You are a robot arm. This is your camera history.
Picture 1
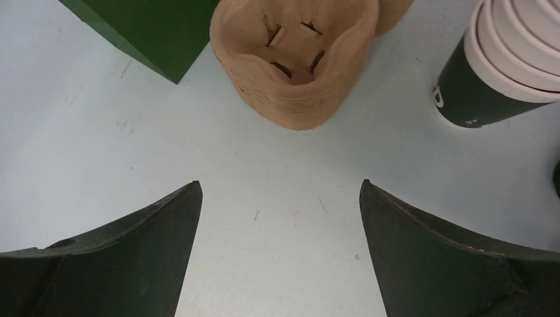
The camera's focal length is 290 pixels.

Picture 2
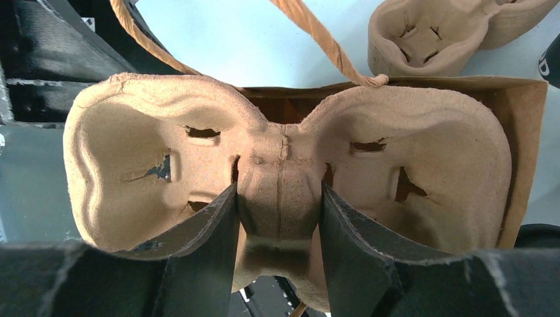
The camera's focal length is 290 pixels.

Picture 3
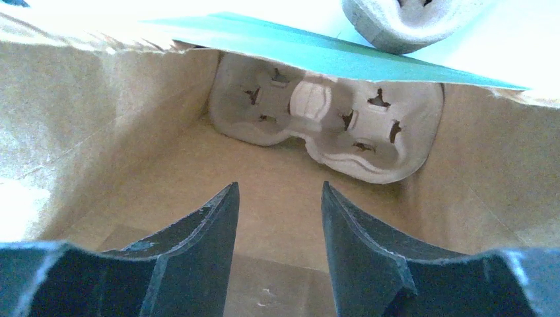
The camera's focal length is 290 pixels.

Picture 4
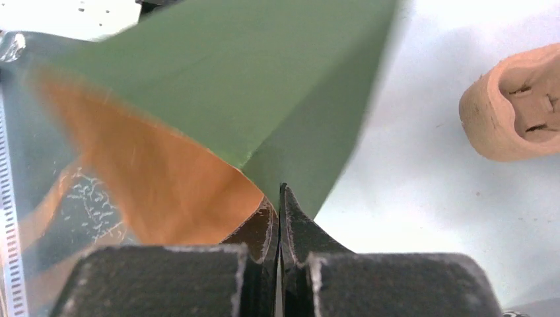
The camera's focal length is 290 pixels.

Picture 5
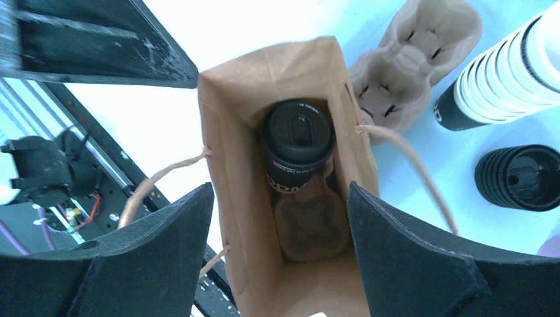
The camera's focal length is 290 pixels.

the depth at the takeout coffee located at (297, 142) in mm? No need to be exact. approx. 310 millimetres
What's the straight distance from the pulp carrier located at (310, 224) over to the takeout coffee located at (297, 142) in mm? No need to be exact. approx. 177 millimetres
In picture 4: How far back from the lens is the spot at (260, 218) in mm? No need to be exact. approx. 96 millimetres
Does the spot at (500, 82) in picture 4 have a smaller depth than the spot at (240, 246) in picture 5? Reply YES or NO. NO
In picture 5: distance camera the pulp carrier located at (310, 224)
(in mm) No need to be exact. approx. 439 millimetres
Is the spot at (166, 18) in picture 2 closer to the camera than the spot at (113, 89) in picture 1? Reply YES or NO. NO
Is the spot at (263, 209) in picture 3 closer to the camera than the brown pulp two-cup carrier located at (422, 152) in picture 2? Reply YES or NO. NO
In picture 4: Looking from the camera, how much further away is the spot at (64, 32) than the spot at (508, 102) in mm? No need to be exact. approx. 65 millimetres
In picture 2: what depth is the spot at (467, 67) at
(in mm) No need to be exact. approx. 393 millimetres
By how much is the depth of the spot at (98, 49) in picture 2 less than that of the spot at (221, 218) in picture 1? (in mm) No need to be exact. 145 millimetres
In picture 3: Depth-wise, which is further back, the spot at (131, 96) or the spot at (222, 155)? the spot at (222, 155)
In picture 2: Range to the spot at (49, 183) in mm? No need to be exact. approx. 586 millimetres
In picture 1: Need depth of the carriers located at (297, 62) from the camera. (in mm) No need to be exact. approx. 234 millimetres
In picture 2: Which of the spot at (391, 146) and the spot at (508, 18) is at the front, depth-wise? the spot at (391, 146)
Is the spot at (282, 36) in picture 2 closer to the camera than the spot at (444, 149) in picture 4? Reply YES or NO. NO
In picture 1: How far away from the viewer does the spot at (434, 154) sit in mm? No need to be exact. approx. 279 millimetres
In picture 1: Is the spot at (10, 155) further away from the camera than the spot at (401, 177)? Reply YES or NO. YES
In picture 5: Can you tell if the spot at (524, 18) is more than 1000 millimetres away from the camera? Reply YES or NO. NO
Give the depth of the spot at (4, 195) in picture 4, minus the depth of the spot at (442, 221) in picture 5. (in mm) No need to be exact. 87 millimetres
